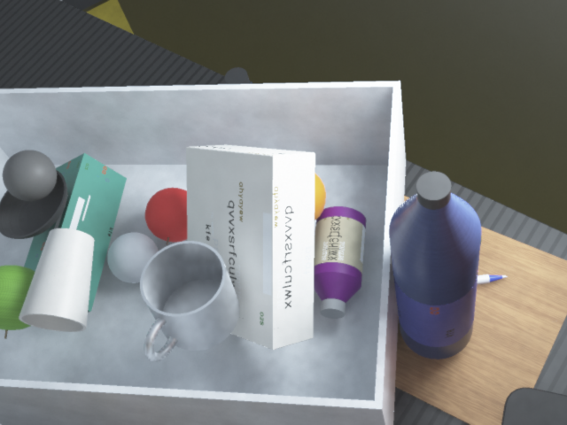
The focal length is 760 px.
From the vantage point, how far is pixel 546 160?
4.805 ft

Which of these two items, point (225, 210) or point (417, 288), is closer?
point (417, 288)

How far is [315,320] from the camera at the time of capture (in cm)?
95.5

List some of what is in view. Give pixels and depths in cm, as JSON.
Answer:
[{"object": "box", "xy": [259, 234], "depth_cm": 82.6}, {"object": "ball", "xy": [29, 175], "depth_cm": 95.6}, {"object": "mug", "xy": [186, 290], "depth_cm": 87.6}]

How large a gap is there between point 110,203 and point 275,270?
1.087 feet

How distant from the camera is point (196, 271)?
2.846ft

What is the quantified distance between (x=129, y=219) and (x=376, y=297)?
1.218 feet

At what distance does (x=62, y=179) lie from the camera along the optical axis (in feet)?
3.262

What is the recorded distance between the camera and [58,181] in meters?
1.015

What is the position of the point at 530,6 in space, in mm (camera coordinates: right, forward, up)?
(385, 1184, 322)

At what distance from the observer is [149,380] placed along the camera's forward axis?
3.129 ft

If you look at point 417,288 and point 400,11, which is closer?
point 417,288

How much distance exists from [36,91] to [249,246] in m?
0.388

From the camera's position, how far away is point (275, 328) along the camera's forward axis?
32.58 inches

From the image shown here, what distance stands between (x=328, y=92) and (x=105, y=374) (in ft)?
1.475

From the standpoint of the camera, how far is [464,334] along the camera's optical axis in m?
0.866

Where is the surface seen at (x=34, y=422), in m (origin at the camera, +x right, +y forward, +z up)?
(-0.299, 0.924, -0.253)
